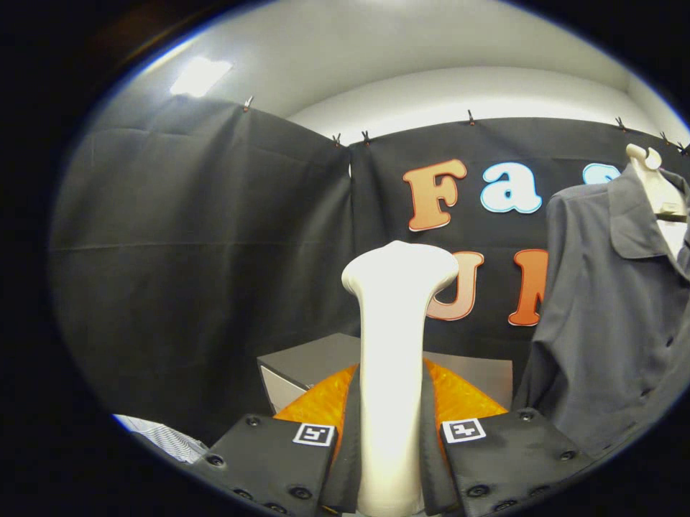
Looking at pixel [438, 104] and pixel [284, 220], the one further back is pixel [438, 104].
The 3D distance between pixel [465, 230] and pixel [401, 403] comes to 90 centimeters.
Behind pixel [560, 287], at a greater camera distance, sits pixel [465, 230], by 64 centimeters.
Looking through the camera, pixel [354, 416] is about 7 centimeters away.
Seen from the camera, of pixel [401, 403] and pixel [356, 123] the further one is pixel [356, 123].
